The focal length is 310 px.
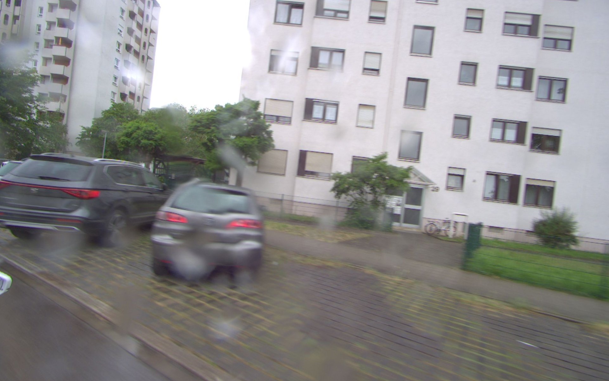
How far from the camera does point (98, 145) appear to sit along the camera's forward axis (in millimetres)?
45272

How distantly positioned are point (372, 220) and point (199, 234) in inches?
444

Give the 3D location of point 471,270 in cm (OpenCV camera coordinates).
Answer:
(401, 184, 745)

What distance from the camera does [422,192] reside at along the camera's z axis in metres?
16.8

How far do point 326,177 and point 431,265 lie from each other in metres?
10.1

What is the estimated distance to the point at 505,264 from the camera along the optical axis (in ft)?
26.8

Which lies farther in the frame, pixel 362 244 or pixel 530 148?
pixel 530 148

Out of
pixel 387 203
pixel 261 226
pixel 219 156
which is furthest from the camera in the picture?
pixel 387 203

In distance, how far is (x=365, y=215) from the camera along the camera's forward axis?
47.1 feet

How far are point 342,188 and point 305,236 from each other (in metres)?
5.23

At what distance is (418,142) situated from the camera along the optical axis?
19.4 metres

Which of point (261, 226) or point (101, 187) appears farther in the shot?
point (101, 187)

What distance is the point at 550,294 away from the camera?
6.11 meters

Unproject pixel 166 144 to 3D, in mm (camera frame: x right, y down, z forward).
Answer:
(-7846, -2507, 17941)

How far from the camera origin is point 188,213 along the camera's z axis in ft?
14.4

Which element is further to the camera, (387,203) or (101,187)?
(387,203)

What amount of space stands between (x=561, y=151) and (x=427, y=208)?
317 inches

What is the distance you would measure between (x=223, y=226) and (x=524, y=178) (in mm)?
18527

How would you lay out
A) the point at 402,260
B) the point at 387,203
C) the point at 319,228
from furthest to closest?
the point at 387,203 → the point at 319,228 → the point at 402,260

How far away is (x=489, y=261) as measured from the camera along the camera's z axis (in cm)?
835

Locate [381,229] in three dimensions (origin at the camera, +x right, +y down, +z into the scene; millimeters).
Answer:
(3507, 1701, 14206)

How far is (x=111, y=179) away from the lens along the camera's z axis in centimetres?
609

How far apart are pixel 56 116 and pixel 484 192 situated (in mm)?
52469
